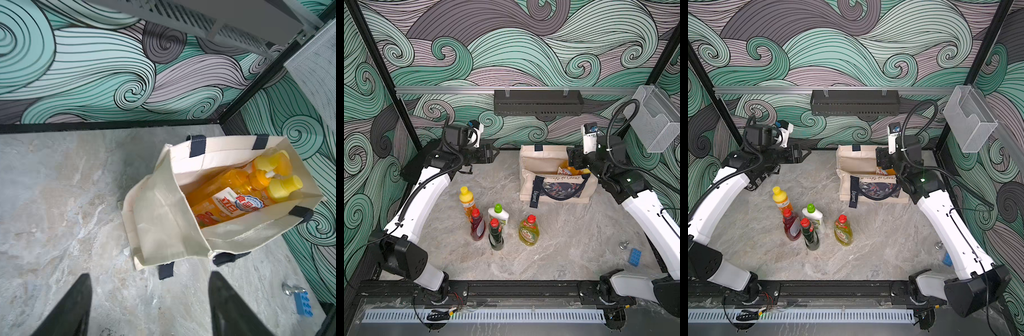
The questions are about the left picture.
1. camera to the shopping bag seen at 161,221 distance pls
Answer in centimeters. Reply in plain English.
The range from the camera to the shopping bag seen at 161,221 is 30.3 cm.
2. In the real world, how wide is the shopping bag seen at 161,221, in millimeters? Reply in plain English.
Width-wise, the shopping bag seen at 161,221 comes in at 179 mm.
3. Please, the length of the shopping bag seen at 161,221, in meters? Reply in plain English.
The object referred to as the shopping bag seen at 161,221 is roughly 0.410 m long.
